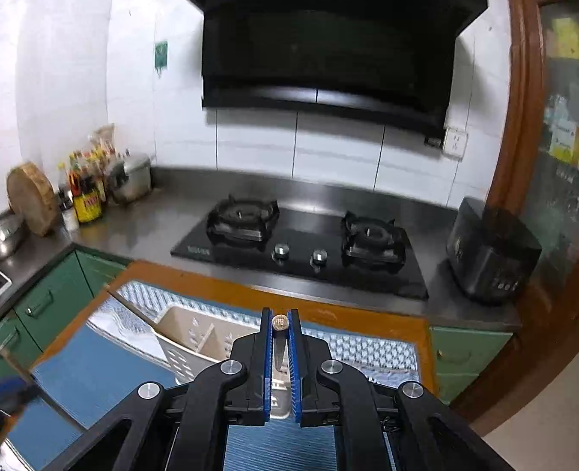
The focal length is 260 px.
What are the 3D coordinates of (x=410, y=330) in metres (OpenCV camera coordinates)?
(0.269, 0.203, 0.511)

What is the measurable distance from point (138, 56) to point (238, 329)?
4.110 ft

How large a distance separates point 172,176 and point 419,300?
109.2 centimetres

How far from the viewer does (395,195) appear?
0.966 metres

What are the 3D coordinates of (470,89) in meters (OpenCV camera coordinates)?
(0.688, -0.562, 0.709)

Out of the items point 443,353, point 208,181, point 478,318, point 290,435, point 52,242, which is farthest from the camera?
point 208,181

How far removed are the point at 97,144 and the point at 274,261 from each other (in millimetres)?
1050

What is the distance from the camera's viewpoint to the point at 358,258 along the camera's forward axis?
77.3 cm

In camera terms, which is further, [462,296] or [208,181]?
[208,181]

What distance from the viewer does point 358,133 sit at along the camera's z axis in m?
0.904

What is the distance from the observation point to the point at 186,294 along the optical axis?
1.824 ft

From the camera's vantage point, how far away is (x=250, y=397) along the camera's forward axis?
2.60 inches

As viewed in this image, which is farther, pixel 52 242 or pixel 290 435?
pixel 52 242

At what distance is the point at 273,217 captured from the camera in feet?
2.974

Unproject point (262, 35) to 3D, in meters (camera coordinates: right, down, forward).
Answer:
(-0.081, -0.681, 0.706)

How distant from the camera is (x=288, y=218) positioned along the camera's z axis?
0.964 m

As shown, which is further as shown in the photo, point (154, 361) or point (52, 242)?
point (52, 242)

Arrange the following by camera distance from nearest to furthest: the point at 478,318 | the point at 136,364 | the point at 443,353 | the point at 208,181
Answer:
1. the point at 136,364
2. the point at 478,318
3. the point at 443,353
4. the point at 208,181

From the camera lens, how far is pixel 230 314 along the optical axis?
51.2cm

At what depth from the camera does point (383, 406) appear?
63mm

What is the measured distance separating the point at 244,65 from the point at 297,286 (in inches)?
29.44

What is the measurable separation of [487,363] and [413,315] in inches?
17.21

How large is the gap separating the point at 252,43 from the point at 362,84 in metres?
0.394
